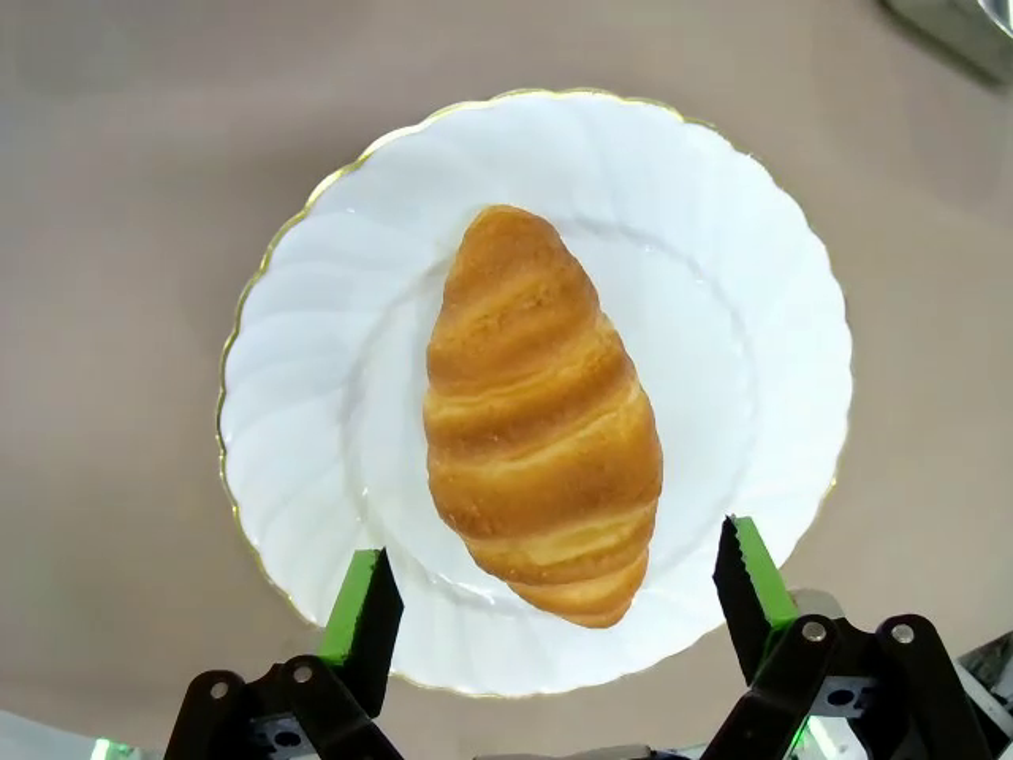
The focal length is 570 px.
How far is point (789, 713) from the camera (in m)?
0.072
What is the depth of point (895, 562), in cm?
26.1
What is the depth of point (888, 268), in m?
0.196
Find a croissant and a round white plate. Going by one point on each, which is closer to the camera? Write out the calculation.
Croissant: at (543, 463), depth ≈ 14.6 cm
Round white plate: at (708, 268), depth ≈ 17.3 cm
Compare the depths: 14.6 < 17.3
Closer: croissant
